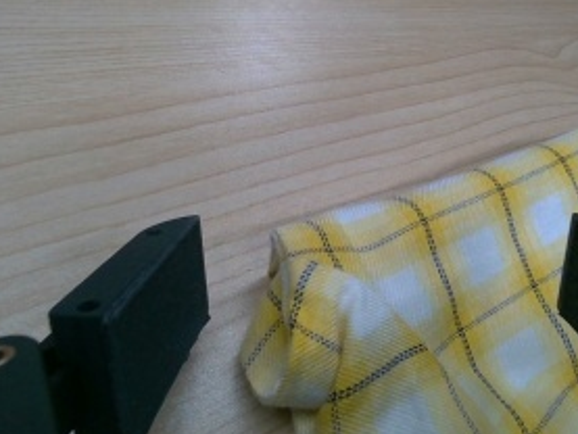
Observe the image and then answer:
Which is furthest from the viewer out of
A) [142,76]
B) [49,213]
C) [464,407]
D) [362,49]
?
[362,49]

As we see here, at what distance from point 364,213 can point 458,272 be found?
0.03 m

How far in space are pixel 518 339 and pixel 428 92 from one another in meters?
0.12

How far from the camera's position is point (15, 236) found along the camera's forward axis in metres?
0.12

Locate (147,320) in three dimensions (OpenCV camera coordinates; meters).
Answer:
(-0.022, 0.016, 0.074)

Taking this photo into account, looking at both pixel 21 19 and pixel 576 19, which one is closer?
pixel 21 19

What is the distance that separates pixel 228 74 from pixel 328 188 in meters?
0.06

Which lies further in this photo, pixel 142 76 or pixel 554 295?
pixel 142 76

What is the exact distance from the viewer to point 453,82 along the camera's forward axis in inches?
7.89

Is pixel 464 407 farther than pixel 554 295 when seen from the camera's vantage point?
No

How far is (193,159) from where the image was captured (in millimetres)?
141

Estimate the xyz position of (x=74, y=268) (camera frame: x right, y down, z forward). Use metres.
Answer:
(-0.051, 0.012, 0.114)

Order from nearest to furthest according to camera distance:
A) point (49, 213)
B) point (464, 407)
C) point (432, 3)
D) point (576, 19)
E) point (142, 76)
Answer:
point (464, 407), point (49, 213), point (142, 76), point (432, 3), point (576, 19)

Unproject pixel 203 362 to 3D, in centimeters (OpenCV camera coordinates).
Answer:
(-2.0, 3.4, 10.8)

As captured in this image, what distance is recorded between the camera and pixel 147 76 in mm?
156

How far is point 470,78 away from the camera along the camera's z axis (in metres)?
0.21

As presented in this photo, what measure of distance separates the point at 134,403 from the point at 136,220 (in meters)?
0.06

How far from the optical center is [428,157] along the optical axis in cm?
16.8

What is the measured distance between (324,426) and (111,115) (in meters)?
0.11

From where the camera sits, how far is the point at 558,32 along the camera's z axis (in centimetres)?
26.2

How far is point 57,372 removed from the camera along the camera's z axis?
2.58 inches

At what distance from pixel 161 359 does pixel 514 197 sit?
0.10 m

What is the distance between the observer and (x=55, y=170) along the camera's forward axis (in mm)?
128
